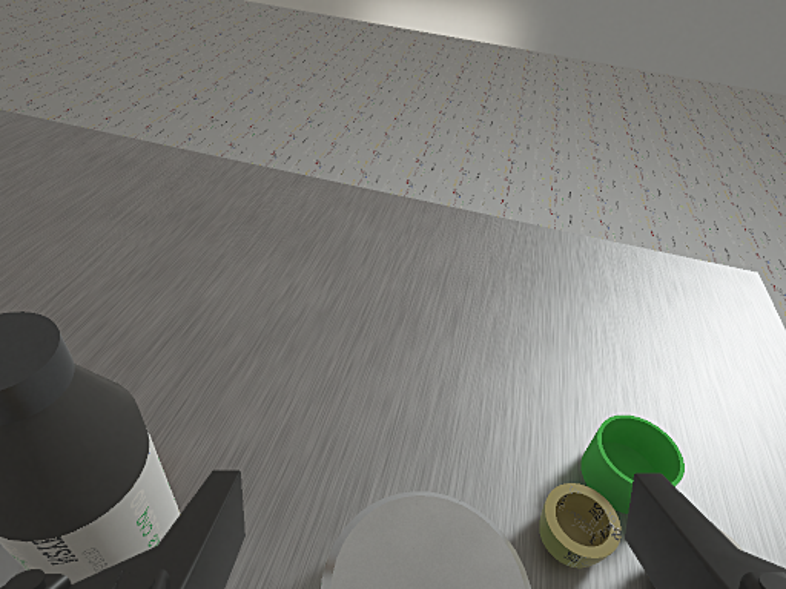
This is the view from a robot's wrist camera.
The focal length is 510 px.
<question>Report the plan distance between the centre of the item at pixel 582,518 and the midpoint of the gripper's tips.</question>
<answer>115mm.</answer>
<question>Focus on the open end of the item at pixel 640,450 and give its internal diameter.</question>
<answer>40mm.</answer>
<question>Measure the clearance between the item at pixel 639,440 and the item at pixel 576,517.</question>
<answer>10mm.</answer>
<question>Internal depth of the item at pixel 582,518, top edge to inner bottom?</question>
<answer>15mm.</answer>
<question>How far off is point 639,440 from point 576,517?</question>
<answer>62mm.</answer>
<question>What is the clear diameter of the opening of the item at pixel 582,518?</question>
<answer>26mm.</answer>
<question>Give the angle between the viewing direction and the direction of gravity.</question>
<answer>48°.</answer>
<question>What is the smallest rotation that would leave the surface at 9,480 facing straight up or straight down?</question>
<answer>64°.</answer>
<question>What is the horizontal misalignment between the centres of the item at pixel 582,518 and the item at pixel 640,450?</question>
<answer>50mm.</answer>
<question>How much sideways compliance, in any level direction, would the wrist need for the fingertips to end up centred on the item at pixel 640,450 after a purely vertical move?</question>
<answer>165mm.</answer>
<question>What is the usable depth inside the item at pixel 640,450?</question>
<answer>24mm.</answer>
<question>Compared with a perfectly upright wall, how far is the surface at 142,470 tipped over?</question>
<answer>0°.</answer>
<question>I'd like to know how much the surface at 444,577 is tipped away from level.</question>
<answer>0°.</answer>
